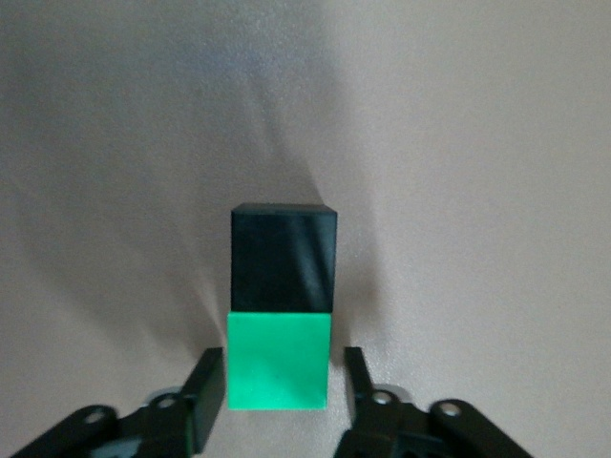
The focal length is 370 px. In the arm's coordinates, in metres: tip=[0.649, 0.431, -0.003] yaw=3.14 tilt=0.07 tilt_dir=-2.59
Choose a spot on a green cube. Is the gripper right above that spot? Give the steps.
Green cube: at (278, 364)
Going straight down, the gripper lands at: (283, 364)
Gap right in the image ~ -0.001 m
Gap up in the image ~ 0.020 m
Image right, in the arm's axes = (cos(yaw), sin(yaw)) = (cos(3.14), sin(3.14)) = (-1.000, 0.002)
Image up, in the arm's axes = (-sin(yaw), cos(yaw)) = (-0.002, -1.000)
Move = gap right * image right + gap up * image up = -0.001 * (-1.000, 0.002) + 0.020 * (-0.002, -1.000) = (0.001, -0.020) m
New position = tip + move = (0.649, 0.431) + (0.001, -0.020) = (0.650, 0.411) m
Distance to move = sqrt(0.001**2 + (-0.020)**2) = 0.02002 m
Lined up (within 0.02 m)? 0.02002 >= 0.02, so no
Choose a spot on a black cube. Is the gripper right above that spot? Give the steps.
Black cube: at (284, 257)
Going straight down, the gripper lands at: (283, 364)
Gap right in the image ~ 0.001 m
Gap up in the image ~ 0.055 m
Image right, in the arm's axes = (cos(yaw), sin(yaw)) = (cos(3.14), sin(3.14)) = (-1.000, 0.002)
Image up, in the arm's axes = (-sin(yaw), cos(yaw)) = (-0.002, -1.000)
Move = gap right * image right + gap up * image up = 0.001 * (-1.000, 0.002) + 0.055 * (-0.002, -1.000) = (-0.001, -0.055) m
New position = tip + move = (0.649, 0.431) + (-0.001, -0.055) = (0.648, 0.376) m
Distance to move = sqrt((-0.001)**2 + (-0.055)**2) = 0.055 m
Lined up (within 0.02 m)? 0.055 >= 0.02, so no
